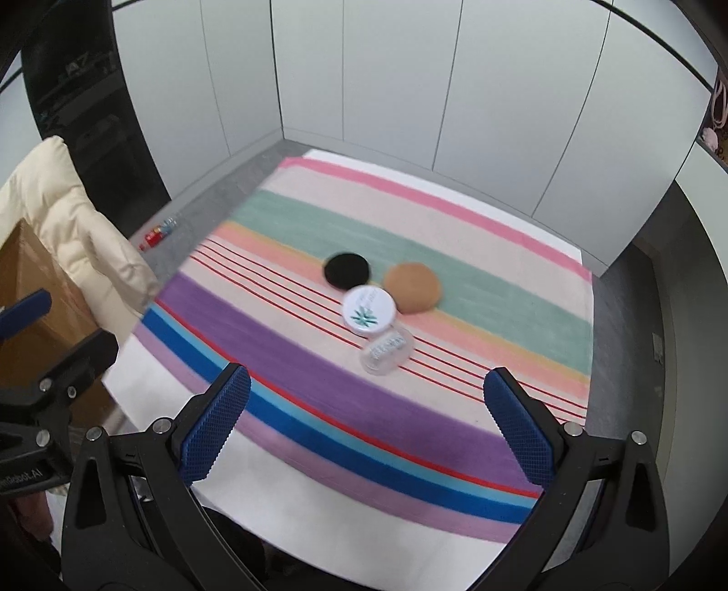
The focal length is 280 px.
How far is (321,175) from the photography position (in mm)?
455

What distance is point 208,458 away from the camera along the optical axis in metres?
0.066

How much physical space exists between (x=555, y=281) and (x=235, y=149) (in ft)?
4.725

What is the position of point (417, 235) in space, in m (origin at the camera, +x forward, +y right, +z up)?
(0.380, 0.074, 0.071)

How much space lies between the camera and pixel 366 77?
92.6 centimetres

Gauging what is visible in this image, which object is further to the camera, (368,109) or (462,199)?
(368,109)

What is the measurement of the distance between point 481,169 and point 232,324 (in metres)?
1.060

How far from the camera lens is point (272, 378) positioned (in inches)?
10.39

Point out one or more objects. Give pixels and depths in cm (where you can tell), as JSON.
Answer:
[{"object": "clear plastic jar", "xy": [385, 351]}, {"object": "tan round puff", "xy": [412, 287], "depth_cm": 31.4}, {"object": "black round puff", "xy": [346, 271], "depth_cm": 33.1}, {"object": "cream padded armchair", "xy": [76, 227]}, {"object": "small red bottle", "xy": [157, 233], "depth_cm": 94.4}, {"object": "brown cardboard box", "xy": [29, 287]}]

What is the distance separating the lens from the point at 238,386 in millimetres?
96

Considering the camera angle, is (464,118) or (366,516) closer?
(366,516)

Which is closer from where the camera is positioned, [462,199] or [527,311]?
[527,311]

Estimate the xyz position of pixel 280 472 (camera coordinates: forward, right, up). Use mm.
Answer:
(212, -79, -175)

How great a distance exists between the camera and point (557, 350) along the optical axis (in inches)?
11.29

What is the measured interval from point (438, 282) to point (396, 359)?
0.346 ft

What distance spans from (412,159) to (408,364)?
3.553ft

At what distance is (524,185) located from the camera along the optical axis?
91.9 centimetres

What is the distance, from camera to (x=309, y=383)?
0.864 feet
